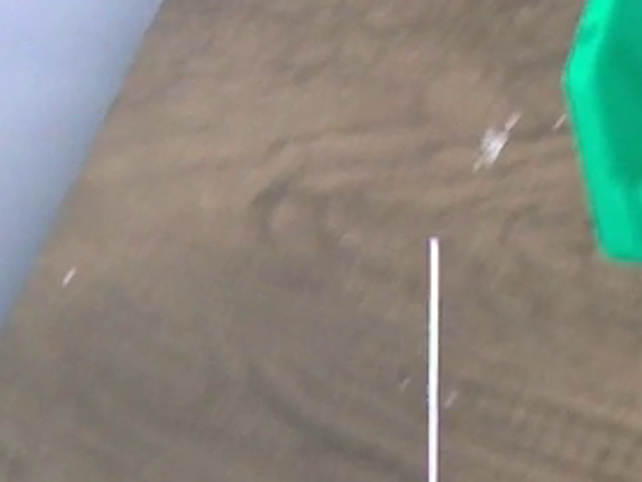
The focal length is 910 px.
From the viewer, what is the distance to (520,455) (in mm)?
326

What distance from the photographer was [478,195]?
394 millimetres

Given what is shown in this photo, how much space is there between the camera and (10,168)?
0.69 meters

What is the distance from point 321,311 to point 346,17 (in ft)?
0.59

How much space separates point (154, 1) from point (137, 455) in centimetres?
40.3

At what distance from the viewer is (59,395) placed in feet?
1.81

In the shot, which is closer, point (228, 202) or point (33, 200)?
point (228, 202)

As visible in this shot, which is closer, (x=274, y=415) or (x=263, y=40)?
(x=274, y=415)

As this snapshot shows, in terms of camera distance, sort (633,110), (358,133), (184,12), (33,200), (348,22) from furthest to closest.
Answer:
(33,200), (184,12), (348,22), (358,133), (633,110)

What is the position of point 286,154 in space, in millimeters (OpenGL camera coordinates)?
(-17, 46, -499)

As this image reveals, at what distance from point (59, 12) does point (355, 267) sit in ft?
1.27

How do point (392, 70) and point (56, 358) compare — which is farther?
point (56, 358)

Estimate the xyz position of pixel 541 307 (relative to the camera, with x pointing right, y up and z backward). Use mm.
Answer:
(87, -26, -347)

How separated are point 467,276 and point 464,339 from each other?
0.03 metres

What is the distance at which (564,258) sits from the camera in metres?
0.35

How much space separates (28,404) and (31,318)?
0.07 metres

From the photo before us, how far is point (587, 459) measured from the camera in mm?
307

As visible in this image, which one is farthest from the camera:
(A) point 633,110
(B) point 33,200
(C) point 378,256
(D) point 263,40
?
(B) point 33,200

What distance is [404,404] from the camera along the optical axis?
14.68 inches

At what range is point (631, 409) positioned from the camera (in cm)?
30.4

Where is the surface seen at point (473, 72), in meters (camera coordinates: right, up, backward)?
(0.073, 0.079, -0.426)

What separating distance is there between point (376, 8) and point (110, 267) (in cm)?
22.7

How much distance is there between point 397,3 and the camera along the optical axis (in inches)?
19.24
